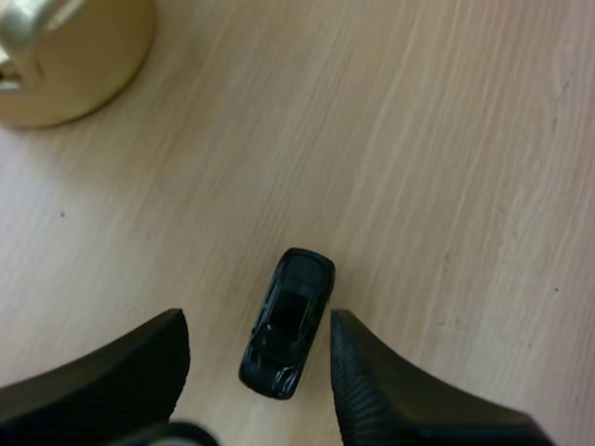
Could you estimate how far the spot at (x=6, y=115) is from the camera? Use metres. Roughly is fine.
Answer: 0.18
Taking the spot at (x=131, y=362) as the closer one, how much farther is the spot at (x=329, y=207)? Use metres. Roughly is fine.
Answer: 0.10
Guess how far the spot at (x=225, y=137) is from the lens. Use metres. Roughly is fine.
Answer: 0.20
Range to the spot at (x=65, y=351)? Use metres. Roughly is fine.
Answer: 0.18
the depth at the spot at (x=530, y=250)? Use metres. Roughly is fine.
Answer: 0.17
what's the real distance the spot at (x=6, y=115) to the spot at (x=530, y=250)
Use metres. Roughly is fine.
Answer: 0.27
Say the depth of the spot at (x=194, y=108). Use metres. Roughly is fine.
Answer: 0.20
Straight-line distance, the spot at (x=225, y=137) to the spot at (x=329, y=207)? Use metres. Roughly is fine.
Answer: 0.07
